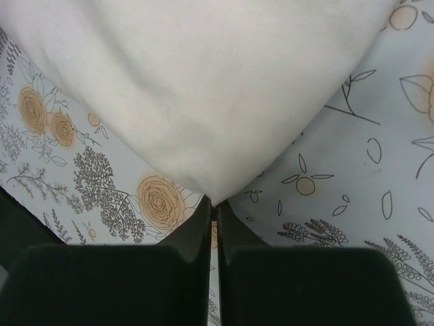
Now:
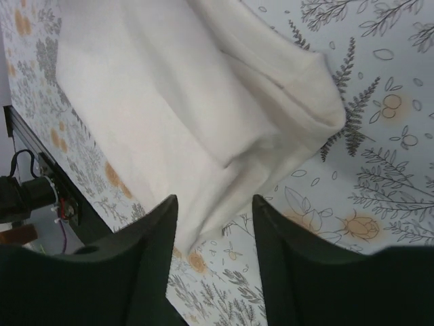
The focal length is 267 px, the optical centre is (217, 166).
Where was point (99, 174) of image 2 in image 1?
[10, 123]
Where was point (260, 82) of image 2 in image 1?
out of view
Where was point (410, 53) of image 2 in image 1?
out of view
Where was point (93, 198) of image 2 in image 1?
[4, 174]
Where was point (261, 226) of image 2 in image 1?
on the gripper
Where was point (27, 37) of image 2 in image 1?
out of view
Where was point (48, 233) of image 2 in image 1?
out of view
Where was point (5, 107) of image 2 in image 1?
out of view
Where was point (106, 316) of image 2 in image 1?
on the gripper
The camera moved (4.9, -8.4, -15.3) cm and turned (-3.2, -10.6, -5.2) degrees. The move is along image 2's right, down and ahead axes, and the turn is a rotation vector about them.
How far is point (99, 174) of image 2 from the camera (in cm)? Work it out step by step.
Same point in image 1: (10, 123)
Lens distortion: small
Without the rotation = (10, 123) rotated by (3.2, 10.6, 5.2) degrees = (83, 98)
Disparity in y = 98 - 174 = -76 px
Pixels from centre = 98 - 166 = -68 px
Depth = (focal length · move down - pixels from centre · move ahead) / disparity = (267 · (-8.4) - (-68) · (-15.3)) / (-76) = (-2242.8 - 1040.4) / (-76) = -3283.2 / (-76) = 43.2 cm
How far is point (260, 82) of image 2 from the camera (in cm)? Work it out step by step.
Same point in image 1: out of view, so can't triangulate
Depth ≈ 20.2 cm
